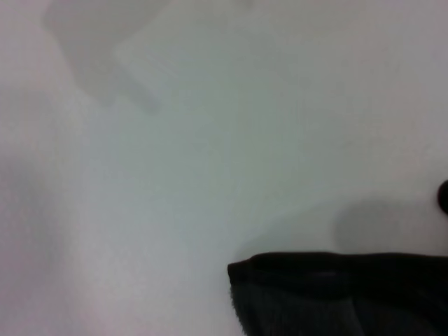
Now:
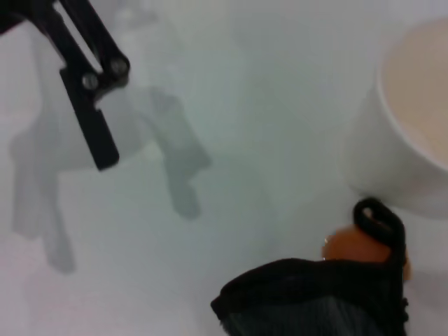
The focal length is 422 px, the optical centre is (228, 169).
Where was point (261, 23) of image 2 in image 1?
out of view
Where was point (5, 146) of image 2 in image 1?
out of view
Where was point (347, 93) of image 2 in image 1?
out of view
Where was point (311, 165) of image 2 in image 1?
out of view
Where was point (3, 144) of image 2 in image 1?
out of view
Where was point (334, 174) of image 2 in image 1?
out of view
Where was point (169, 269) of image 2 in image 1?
[179, 21]
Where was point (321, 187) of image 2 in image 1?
out of view
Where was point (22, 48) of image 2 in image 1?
out of view
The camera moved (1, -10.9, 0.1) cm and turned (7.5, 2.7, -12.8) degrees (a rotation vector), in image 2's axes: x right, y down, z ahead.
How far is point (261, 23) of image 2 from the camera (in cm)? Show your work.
In image 1: out of view, so can't triangulate
Depth ≈ 28.8 cm
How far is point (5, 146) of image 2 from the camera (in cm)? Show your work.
In image 1: out of view, so can't triangulate
Depth ≈ 24.6 cm
